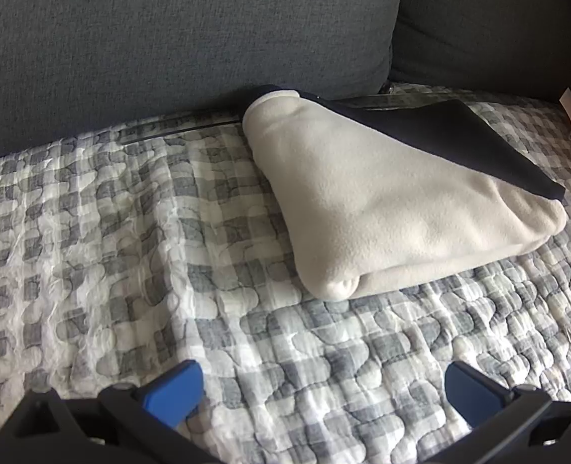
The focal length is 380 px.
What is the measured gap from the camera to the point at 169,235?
0.722ft

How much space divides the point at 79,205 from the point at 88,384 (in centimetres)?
14.0

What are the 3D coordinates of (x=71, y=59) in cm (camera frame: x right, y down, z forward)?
(-17.2, -14.2, 24.1)

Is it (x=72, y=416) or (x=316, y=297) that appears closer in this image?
(x=72, y=416)

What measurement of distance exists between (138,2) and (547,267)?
0.38 m

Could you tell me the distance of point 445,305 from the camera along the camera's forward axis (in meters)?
0.23

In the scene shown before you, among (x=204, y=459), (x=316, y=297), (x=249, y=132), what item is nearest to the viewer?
(x=204, y=459)

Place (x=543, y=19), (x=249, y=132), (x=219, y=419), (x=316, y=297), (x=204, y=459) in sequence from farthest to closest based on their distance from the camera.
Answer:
(x=543, y=19) → (x=249, y=132) → (x=316, y=297) → (x=219, y=419) → (x=204, y=459)

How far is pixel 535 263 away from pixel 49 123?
424 mm

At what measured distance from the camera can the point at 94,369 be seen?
7.16 inches

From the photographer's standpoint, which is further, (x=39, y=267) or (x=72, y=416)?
(x=39, y=267)

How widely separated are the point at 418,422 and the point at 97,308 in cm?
19.8

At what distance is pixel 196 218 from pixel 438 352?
6.84 inches

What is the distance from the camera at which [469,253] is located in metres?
0.20

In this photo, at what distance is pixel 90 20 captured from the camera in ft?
0.75

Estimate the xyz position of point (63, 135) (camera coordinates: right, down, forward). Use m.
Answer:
(-0.203, -0.092, 0.292)

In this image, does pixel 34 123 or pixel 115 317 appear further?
pixel 34 123

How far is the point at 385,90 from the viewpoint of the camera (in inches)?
15.28

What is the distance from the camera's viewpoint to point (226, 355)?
190mm

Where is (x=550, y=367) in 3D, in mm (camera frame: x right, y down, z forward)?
(178, 88, 195)

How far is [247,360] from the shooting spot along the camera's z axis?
0.19 metres

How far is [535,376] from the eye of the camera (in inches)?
7.49

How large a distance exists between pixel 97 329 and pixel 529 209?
28.0cm
